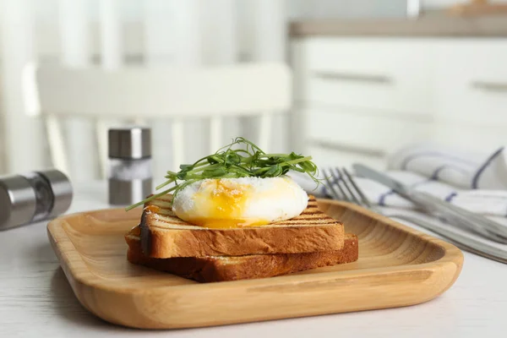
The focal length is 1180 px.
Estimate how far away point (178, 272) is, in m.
0.652
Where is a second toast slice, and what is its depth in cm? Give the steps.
Pixel: (236, 239)
Edges: (139, 234), (344, 234)
Size in pixels = 344 - 139 = 205 px
True size ~ 11.4 cm
Distance = focal length * true size / size in pixels = 1180 * 11.4 / 205 = 65.6 cm
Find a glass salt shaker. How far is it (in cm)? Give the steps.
Pixel: (129, 165)
Edges: (127, 204), (131, 127)
Size in pixels = sqrt((131 - 127)**2 + (204 - 127)**2) = 77 px
True size ~ 6.3 cm
Distance = focal length * true size / size in pixels = 1180 * 6.3 / 77 = 96.5 cm
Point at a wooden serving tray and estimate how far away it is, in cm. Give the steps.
Pixel: (240, 302)
Edges: (68, 278), (460, 271)
Size in pixels = sqrt((460 - 68)**2 + (278 - 271)**2) = 392 px
True size ~ 20.6 cm
Distance = focal length * true size / size in pixels = 1180 * 20.6 / 392 = 62.0 cm
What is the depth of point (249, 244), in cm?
65.4
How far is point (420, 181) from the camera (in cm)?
104.0
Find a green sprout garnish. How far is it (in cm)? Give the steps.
Pixel: (235, 167)
Edges: (125, 208), (311, 157)
Size in pixels = sqrt((311 - 125)**2 + (208 - 157)**2) = 193 px
True size ~ 11.6 cm
Distance = focal length * true size / size in pixels = 1180 * 11.6 / 193 = 70.9 cm
